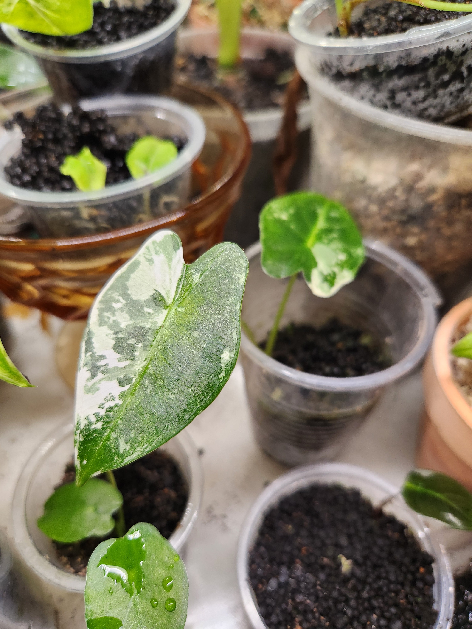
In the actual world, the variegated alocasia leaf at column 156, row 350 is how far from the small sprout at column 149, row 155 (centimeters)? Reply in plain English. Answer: My estimate is 10.1 cm.
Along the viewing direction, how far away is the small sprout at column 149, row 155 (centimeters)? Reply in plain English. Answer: Estimated at 22.3 cm.
